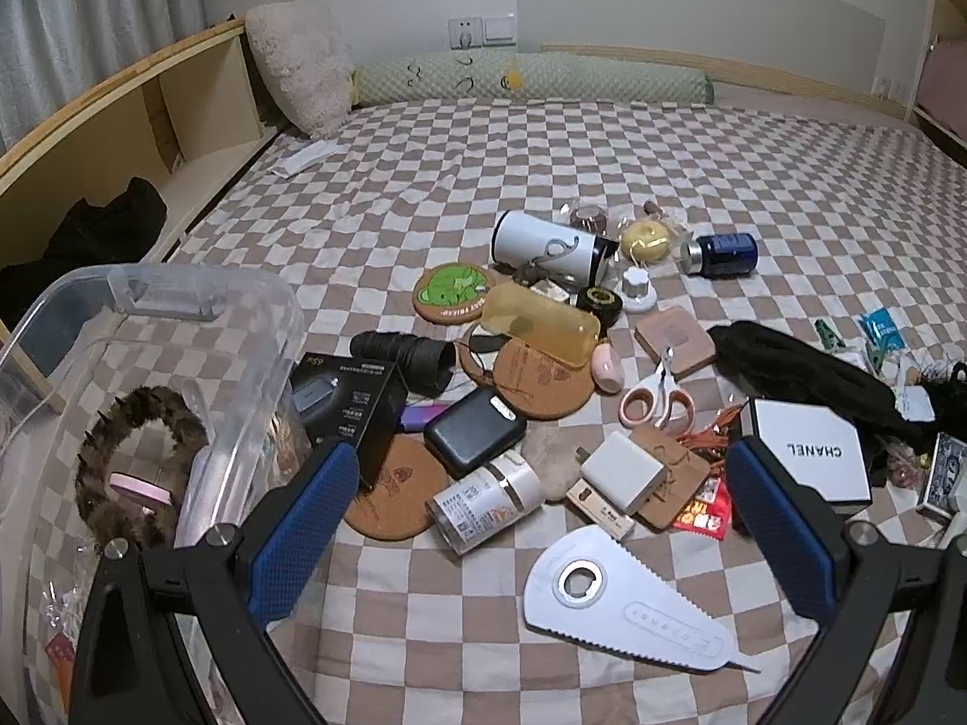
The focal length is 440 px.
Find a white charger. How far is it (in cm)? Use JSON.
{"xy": [624, 472], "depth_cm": 30.1}
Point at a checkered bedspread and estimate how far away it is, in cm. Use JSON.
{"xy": [613, 162], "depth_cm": 72.3}
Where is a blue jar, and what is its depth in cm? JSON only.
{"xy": [720, 253], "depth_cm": 48.2}
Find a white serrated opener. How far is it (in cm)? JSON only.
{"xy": [628, 599], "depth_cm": 25.0}
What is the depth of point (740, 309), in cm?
46.8
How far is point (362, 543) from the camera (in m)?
0.286
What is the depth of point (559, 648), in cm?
23.5
